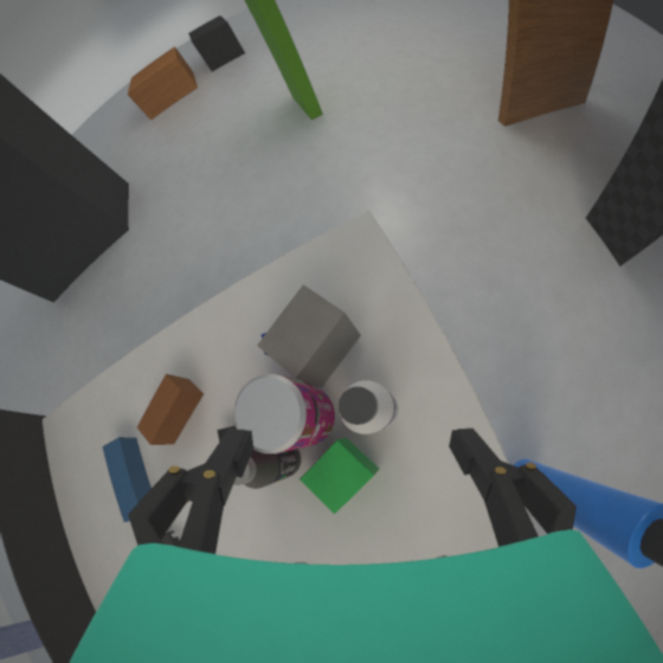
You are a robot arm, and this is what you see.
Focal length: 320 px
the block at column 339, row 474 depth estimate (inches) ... 12.3
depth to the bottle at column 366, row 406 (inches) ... 9.6
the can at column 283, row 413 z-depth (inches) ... 10.9
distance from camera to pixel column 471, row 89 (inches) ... 46.9
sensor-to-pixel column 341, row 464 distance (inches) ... 12.4
